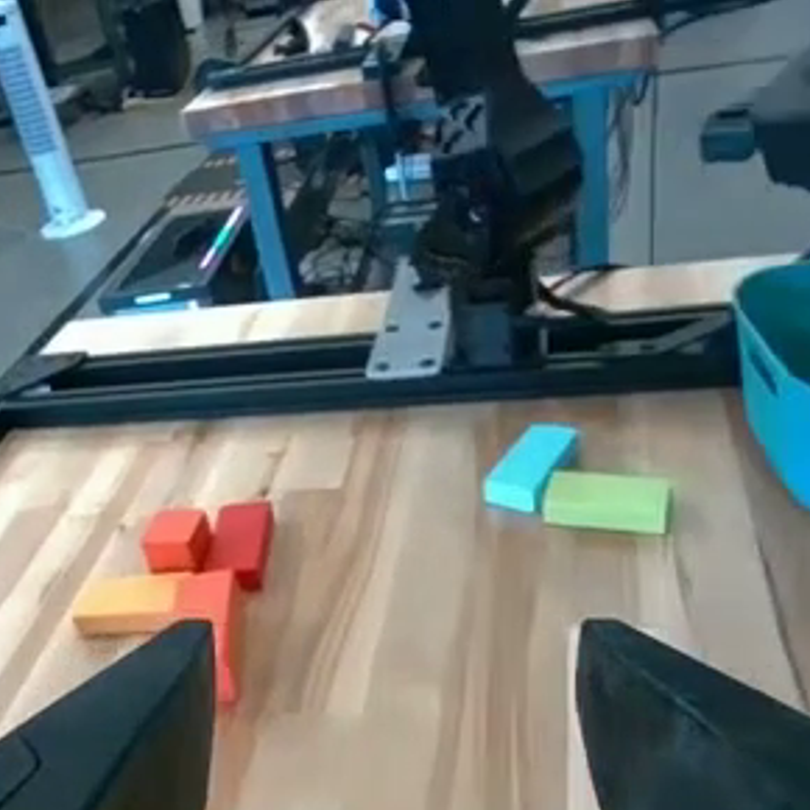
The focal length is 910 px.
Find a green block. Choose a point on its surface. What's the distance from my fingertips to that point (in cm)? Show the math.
Where the fingertips would meet: pixel (408, 666), depth ≈ 11.0 cm
Green block: pixel (601, 501), depth ≈ 46.3 cm
Ahead = object depth − fingertip depth = 46.3 − 11.0 = 35.3 cm
Right of the fingertips ≈ 13.2 cm
Down from the fingertips ≈ -2.2 cm
Total distance = √(ahead² + right² + down²) = √(35.3² + 13.2² + (-2.2)²) = 37.8 cm
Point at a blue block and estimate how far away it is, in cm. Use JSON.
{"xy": [546, 445], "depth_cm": 51.0}
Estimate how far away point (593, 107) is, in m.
1.425
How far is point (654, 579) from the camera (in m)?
0.431
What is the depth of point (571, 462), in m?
0.512
